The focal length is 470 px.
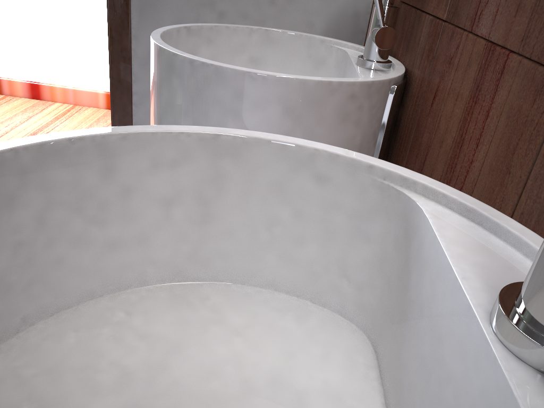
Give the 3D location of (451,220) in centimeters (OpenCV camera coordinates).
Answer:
(12, 1, 33)

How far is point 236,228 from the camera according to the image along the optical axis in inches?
17.1

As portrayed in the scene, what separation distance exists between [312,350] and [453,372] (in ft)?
0.53

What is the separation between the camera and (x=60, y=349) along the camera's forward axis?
0.37m

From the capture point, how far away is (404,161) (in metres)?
0.70

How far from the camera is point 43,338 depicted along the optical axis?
37 cm

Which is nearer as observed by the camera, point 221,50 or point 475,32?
point 475,32

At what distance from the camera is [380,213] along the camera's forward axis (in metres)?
0.38

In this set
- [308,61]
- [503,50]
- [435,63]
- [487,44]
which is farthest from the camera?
[308,61]

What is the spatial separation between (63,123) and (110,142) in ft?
8.44

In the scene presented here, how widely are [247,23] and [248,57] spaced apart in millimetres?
290

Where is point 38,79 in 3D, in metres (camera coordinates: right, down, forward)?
(-1.45, -0.77, 2.92)

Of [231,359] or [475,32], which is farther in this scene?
[475,32]

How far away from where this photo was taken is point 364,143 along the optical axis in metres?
0.70

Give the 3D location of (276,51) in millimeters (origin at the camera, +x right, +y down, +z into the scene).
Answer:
(9, -314, 969)

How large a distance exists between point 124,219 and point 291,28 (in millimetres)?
948

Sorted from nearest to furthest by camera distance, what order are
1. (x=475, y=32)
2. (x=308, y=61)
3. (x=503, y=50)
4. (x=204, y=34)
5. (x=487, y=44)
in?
1. (x=503, y=50)
2. (x=487, y=44)
3. (x=475, y=32)
4. (x=204, y=34)
5. (x=308, y=61)

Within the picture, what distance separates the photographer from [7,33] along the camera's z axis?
2803 millimetres

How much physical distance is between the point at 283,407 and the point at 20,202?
240 mm

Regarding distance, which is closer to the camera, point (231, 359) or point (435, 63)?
point (231, 359)

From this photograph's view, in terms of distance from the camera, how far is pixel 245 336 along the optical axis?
404 millimetres

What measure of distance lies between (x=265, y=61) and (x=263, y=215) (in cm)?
63

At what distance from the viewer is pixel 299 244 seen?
1.41 feet
